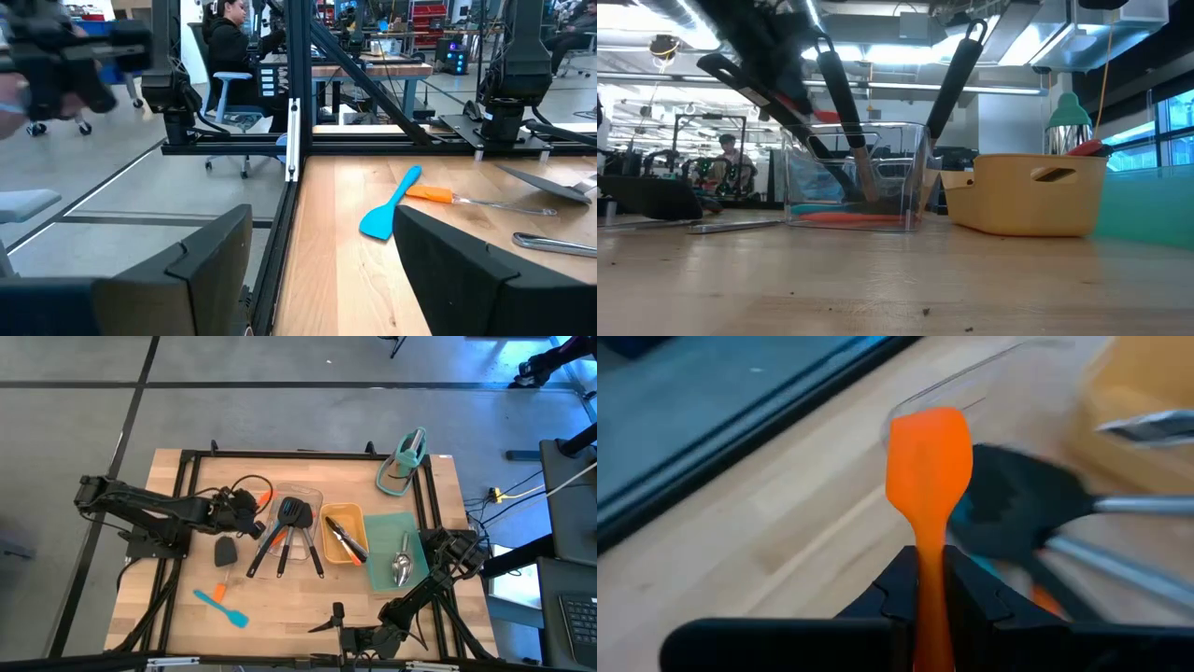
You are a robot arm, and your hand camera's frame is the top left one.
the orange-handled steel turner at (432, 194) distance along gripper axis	278 millimetres
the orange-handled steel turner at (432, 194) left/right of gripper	Right
